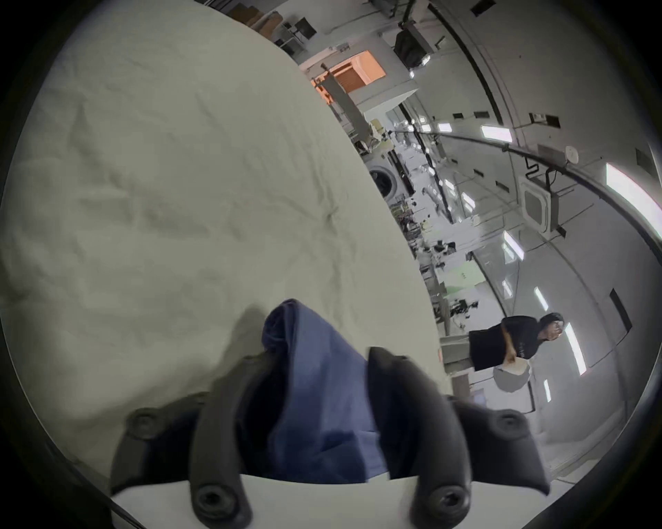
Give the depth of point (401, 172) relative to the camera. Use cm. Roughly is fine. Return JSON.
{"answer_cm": 191}
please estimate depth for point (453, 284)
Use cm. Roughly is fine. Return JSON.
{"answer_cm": 517}
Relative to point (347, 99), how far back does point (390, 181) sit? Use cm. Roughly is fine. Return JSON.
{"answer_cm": 60}
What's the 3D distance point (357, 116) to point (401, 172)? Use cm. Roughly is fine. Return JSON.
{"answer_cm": 77}
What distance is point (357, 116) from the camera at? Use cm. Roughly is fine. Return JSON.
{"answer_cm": 152}
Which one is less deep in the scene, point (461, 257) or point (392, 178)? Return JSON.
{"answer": "point (392, 178)"}
